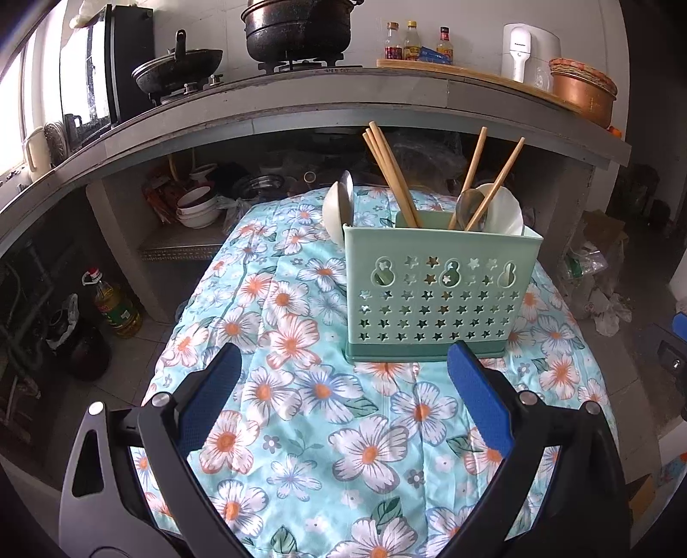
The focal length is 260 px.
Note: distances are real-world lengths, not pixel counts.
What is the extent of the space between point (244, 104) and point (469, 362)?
51.5 centimetres

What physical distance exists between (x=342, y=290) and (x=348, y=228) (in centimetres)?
15.2

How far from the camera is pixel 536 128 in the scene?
0.37 m

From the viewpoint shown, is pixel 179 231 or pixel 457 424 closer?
pixel 457 424

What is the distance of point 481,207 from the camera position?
0.23m

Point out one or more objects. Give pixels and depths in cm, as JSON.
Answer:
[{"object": "floral cloth", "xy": [301, 429], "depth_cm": 21.0}, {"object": "caddy", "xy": [438, 292], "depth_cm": 22.2}]

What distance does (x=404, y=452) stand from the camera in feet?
0.63

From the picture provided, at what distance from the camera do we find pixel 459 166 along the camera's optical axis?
57.1cm

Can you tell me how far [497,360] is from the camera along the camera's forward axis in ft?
0.84

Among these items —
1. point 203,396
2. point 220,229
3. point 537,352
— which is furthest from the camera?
point 220,229

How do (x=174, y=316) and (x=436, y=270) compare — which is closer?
(x=436, y=270)

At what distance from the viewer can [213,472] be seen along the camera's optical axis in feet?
0.56

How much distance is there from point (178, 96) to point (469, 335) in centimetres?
93.1

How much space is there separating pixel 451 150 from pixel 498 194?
0.43m

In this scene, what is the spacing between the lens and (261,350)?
283mm

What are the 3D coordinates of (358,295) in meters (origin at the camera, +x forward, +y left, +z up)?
(0.229, -0.012, -0.019)

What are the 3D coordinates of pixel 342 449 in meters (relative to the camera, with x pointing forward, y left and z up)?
(0.199, 0.002, -0.158)

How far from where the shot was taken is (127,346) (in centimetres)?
82.0
